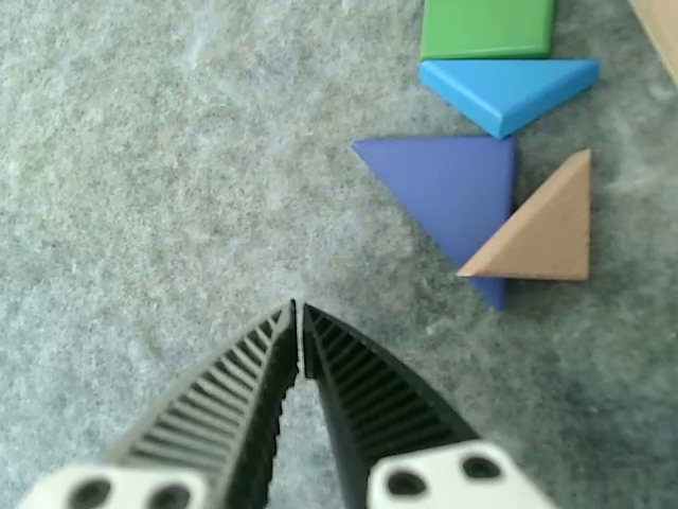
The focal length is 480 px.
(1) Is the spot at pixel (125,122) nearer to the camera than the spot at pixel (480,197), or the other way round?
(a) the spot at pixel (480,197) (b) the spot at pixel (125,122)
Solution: (a)
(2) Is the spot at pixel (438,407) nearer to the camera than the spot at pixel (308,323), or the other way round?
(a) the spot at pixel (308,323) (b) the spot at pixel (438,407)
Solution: (b)
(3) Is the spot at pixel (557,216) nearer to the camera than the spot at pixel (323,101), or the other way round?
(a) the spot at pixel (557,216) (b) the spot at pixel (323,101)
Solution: (a)
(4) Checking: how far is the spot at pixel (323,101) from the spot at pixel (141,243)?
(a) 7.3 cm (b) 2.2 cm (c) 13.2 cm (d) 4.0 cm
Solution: (a)
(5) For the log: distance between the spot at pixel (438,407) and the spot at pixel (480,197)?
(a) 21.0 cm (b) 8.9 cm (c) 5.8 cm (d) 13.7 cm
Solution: (c)
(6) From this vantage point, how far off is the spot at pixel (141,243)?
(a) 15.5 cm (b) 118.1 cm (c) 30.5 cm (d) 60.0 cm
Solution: (a)
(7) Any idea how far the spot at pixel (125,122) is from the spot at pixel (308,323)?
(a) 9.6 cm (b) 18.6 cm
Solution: (a)
